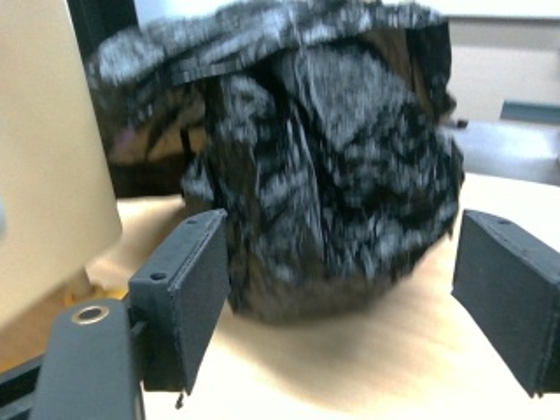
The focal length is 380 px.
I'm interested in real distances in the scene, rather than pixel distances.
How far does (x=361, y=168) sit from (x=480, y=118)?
1.349m

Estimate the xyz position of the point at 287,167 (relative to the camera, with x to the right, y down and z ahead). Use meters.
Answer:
(0.004, -0.021, 0.188)

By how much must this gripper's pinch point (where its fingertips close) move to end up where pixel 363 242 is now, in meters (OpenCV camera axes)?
(0.025, 0.010, 0.080)

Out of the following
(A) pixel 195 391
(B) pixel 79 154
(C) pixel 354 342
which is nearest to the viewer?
(B) pixel 79 154

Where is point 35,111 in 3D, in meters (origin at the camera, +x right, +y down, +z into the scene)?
(-0.111, -0.045, 0.182)

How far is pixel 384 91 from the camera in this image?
189 mm

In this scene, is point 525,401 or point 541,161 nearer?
point 525,401

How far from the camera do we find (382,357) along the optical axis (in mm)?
245

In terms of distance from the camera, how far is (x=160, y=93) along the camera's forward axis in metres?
0.216

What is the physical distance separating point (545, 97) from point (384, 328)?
1.292 metres

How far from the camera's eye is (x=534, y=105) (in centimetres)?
120.4

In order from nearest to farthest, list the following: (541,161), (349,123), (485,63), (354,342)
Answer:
(349,123), (354,342), (485,63), (541,161)

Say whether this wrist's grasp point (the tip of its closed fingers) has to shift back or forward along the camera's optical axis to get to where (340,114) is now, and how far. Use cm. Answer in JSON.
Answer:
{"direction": "forward", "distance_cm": 7.1}

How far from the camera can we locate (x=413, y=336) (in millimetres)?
257

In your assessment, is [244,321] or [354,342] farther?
[244,321]

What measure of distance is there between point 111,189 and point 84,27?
1474 mm

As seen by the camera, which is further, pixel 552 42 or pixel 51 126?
pixel 552 42

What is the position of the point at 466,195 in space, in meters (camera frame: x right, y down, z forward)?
(0.207, -0.016, 0.406)

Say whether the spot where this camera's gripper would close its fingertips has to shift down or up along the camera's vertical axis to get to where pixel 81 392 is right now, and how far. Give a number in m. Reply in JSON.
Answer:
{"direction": "down", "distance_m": 0.017}

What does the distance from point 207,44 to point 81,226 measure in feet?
0.401

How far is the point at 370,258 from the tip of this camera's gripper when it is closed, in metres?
0.086

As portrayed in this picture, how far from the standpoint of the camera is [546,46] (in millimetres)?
1104

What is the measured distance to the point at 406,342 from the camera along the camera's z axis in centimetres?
25.4

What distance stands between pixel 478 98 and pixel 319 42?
1319 millimetres

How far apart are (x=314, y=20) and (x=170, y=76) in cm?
8.3

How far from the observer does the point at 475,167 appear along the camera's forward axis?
165.7cm

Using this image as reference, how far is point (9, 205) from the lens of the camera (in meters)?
0.184
